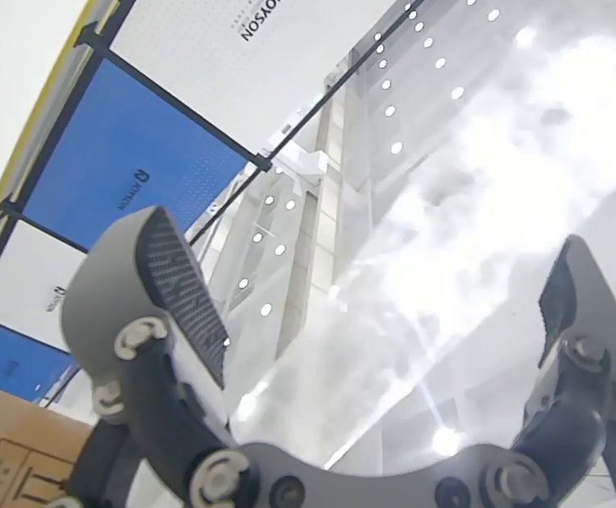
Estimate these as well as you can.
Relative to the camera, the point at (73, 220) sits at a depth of nine feet.
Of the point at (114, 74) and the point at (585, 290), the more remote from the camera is the point at (114, 74).
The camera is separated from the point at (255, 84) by seven feet.
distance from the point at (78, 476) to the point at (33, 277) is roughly twelve feet
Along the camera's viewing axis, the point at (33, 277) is eleven feet out.
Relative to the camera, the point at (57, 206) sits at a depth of nine feet.
